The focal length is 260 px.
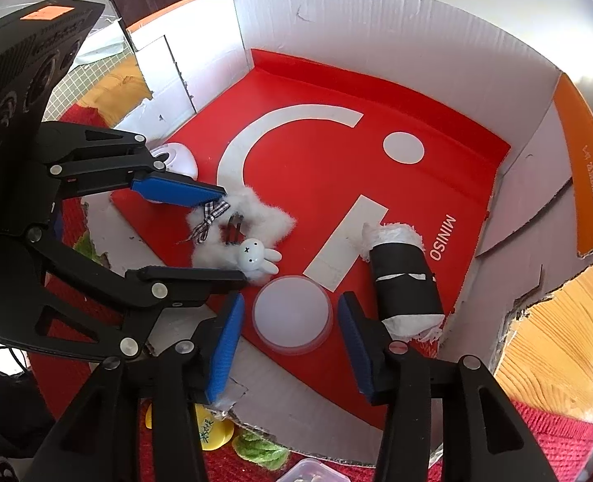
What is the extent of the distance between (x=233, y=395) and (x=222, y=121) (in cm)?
20.9

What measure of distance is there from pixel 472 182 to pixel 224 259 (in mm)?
178

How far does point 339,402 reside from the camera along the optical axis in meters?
0.106

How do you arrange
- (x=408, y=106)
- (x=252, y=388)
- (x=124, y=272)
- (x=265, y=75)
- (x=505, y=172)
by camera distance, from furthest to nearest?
(x=265, y=75), (x=408, y=106), (x=505, y=172), (x=124, y=272), (x=252, y=388)

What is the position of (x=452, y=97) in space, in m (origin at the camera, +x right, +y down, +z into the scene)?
(0.116, -0.104, 0.141)

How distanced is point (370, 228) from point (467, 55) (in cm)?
13.9

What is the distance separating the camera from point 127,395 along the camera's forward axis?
2.05 inches

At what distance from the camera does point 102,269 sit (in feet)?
0.260

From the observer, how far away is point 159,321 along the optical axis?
0.110m

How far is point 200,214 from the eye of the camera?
14.6cm

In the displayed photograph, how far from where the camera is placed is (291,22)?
0.164m

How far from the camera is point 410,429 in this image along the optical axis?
44 mm

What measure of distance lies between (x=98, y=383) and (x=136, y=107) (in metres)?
0.206

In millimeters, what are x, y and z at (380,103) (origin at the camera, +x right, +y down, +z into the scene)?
(72, -115, 186)

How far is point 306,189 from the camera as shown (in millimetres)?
167

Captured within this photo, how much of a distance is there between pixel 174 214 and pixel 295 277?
0.099 metres

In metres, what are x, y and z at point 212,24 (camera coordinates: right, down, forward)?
(-0.076, -0.198, 0.162)

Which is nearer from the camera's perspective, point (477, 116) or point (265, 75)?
point (477, 116)

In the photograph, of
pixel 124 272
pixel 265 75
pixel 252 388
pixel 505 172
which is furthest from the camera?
pixel 265 75

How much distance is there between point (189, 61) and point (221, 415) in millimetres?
253

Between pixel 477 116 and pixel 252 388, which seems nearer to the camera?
pixel 252 388

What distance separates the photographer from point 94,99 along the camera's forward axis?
1.007 feet

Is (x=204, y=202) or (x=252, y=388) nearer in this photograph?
(x=252, y=388)
